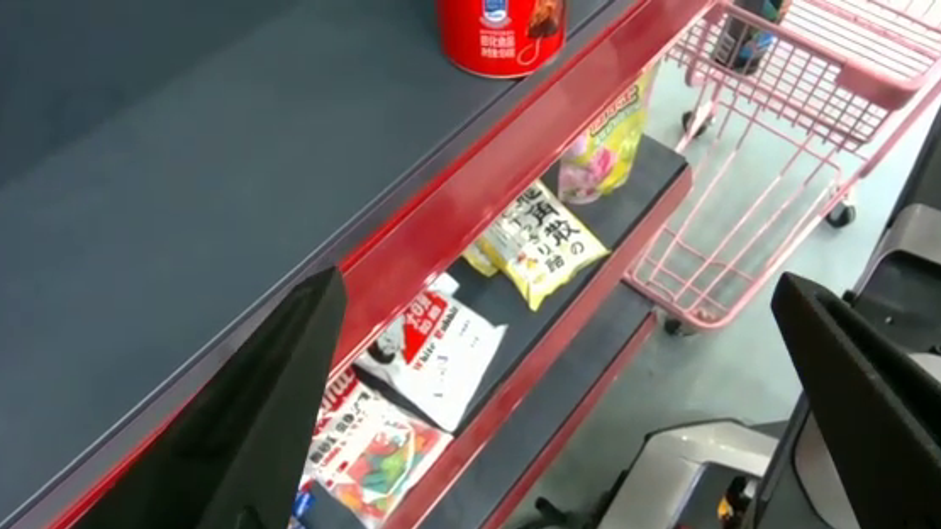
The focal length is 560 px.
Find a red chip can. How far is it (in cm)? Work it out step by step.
Location: (506, 34)
Edges: (443, 38), (563, 38)
Size in pixels = 563 - 443 = 120 px
True size ~ 5.8 cm
Depth = focal length * true size / size in pixels = 560 * 5.8 / 120 = 27.1 cm
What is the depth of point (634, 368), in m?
1.198
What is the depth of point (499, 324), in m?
0.674
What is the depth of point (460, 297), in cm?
68.7
